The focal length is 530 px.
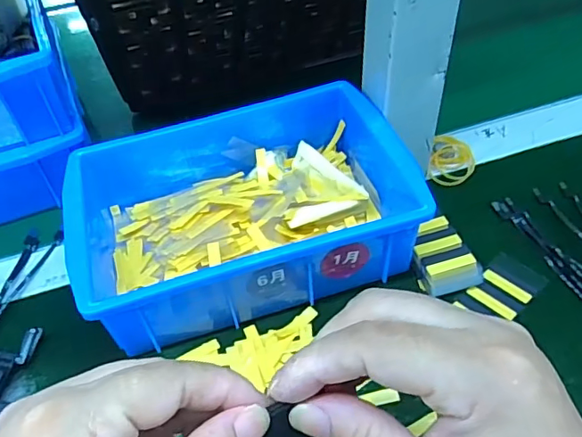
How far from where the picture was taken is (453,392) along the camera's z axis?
150 mm

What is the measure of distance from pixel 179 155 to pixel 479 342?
10.74 inches

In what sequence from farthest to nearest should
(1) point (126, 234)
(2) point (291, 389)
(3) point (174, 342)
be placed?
(1) point (126, 234) → (3) point (174, 342) → (2) point (291, 389)

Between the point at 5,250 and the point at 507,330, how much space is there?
34.8cm

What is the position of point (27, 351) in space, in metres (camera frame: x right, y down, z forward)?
(-0.154, 0.078, 0.303)

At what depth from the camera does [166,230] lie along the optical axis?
340mm

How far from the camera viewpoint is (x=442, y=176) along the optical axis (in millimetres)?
398

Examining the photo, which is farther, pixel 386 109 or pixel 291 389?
pixel 386 109

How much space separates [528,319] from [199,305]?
19.8 cm

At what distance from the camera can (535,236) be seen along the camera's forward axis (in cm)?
35.1

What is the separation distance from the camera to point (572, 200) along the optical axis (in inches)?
14.62

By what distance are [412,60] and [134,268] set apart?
212mm

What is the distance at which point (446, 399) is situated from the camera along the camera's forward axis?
0.494 feet

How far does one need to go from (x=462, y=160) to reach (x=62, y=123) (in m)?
0.289

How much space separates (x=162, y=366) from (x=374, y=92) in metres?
0.241

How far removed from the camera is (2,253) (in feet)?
1.234

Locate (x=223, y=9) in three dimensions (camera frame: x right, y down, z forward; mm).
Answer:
(-48, -148, 372)

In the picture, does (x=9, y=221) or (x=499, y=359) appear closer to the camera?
(x=499, y=359)

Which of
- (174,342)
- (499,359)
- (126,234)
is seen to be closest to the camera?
(499,359)

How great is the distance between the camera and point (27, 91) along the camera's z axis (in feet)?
1.085

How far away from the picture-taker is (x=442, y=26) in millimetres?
309

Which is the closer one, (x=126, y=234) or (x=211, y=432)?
(x=211, y=432)

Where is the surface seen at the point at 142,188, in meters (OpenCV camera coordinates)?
(-0.109, -0.022, 0.382)
